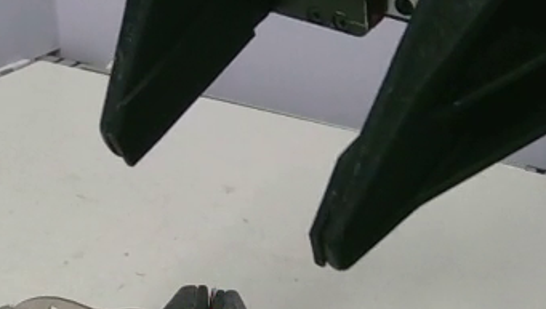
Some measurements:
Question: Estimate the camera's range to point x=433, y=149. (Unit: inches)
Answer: 6.4in.

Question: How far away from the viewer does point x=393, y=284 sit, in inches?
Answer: 20.2in.

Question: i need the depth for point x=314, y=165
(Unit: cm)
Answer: 68.3cm.

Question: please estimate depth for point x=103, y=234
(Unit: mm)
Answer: 551mm.

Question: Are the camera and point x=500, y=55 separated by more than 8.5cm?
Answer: Yes.

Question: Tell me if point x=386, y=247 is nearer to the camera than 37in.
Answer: Yes.

